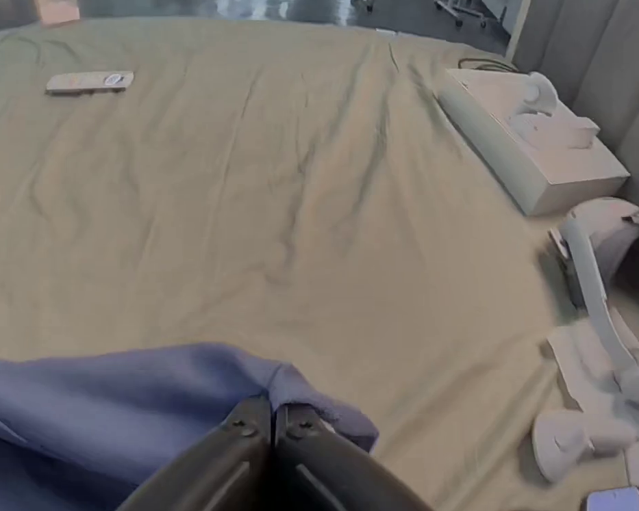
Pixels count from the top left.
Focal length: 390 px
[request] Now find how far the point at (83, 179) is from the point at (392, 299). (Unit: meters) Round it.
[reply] 0.38 meters.
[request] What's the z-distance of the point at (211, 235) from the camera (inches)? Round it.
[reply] 15 inches.
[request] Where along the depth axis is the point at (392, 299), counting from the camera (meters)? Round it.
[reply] 0.37 meters.
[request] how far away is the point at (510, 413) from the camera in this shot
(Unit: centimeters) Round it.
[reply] 30 centimeters.
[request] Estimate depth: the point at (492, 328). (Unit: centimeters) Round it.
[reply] 36 centimeters.
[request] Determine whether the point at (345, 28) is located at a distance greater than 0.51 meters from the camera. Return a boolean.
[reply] True
